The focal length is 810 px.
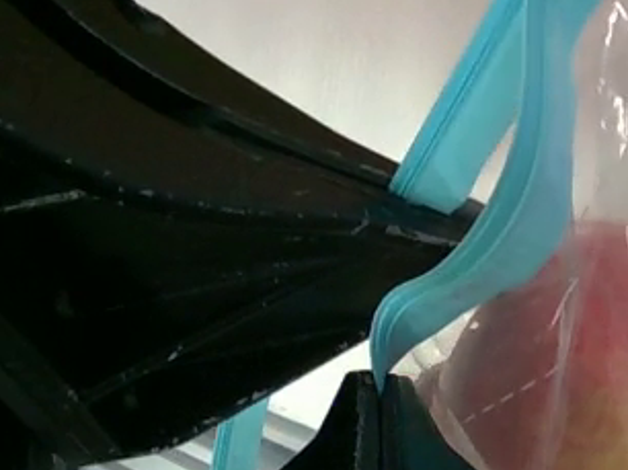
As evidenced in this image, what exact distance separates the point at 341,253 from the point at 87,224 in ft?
0.131

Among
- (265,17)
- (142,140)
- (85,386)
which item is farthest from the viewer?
(265,17)

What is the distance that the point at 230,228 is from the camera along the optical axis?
12.4cm

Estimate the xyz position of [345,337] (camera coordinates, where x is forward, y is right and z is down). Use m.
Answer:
(0.151, 0.006, 0.019)

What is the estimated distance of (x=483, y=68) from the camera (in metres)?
0.123

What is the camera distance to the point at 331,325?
0.149 m

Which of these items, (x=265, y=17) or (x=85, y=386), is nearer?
(x=85, y=386)

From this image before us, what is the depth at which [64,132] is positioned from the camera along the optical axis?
0.095 m

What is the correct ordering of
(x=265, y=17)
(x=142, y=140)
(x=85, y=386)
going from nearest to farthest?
(x=142, y=140)
(x=85, y=386)
(x=265, y=17)

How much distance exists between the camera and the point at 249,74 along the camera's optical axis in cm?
38.1

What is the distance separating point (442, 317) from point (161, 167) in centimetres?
5.5

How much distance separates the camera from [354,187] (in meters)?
0.130

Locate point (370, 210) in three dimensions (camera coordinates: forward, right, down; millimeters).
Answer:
(129, 9, -4)

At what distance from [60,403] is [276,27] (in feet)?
0.886

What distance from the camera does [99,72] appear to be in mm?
111

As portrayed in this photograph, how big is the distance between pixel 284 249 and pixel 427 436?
0.131ft

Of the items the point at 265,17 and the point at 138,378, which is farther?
the point at 265,17

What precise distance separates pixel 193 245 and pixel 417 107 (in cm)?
22.4

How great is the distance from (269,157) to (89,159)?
0.032 metres

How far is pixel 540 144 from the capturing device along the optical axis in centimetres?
12.2

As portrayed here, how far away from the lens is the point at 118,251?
12.5 cm

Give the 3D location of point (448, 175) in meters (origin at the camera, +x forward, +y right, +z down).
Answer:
(0.135, 0.023, -0.010)

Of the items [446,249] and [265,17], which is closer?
[446,249]
